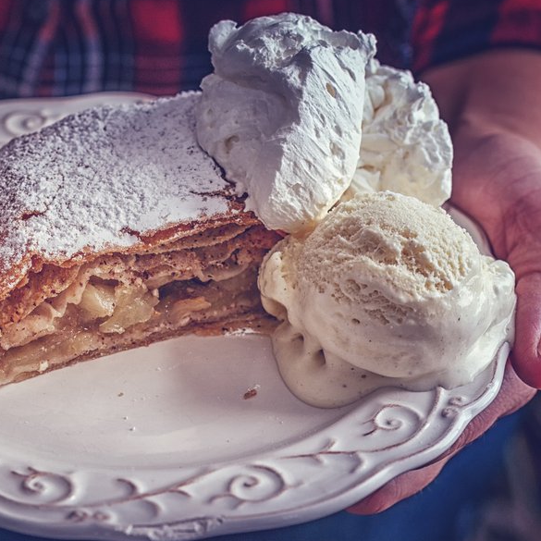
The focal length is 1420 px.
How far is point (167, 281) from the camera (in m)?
0.436
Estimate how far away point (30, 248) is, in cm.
40.3
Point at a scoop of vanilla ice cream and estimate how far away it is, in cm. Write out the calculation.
Pixel: (385, 300)
Edge pixels: (268, 310), (512, 290)
Size in pixels = sqrt((512 - 268)^2 + (310 - 290)^2) = 245 px
Physical size ≈ 6.8 cm
Distance = focal length * physical size / size in pixels = 1420 * 6.8 / 245 = 39.4 cm
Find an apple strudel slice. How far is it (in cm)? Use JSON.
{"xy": [75, 247], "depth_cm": 40.7}
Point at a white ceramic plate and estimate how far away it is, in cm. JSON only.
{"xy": [64, 419], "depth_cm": 40.1}
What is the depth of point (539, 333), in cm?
40.0
